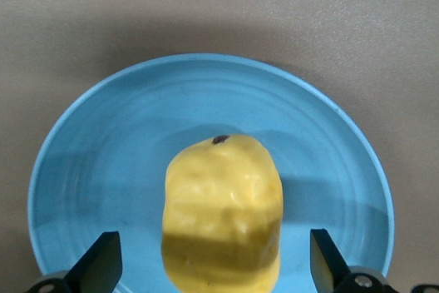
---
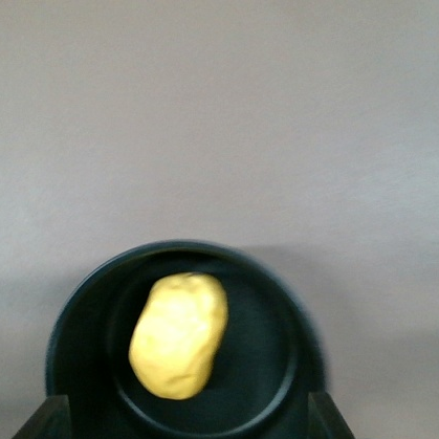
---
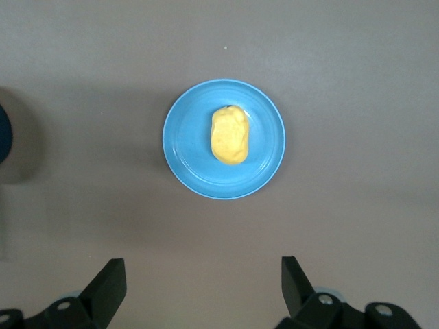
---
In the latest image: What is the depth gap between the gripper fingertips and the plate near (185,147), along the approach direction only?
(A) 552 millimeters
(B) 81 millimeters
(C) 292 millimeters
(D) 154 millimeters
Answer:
C
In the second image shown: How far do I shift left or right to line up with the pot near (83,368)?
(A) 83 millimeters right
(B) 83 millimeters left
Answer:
B
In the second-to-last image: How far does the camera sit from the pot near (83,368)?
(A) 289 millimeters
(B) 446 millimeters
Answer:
A
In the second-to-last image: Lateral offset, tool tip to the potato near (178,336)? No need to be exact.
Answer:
13 millimeters left.
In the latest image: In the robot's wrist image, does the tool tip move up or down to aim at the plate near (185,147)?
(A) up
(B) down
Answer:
A
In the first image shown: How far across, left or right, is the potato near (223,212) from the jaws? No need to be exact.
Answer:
5 millimeters right.
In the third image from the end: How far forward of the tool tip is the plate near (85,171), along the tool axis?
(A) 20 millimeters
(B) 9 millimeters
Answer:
A
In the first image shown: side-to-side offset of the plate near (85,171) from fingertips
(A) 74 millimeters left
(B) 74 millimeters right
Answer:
A
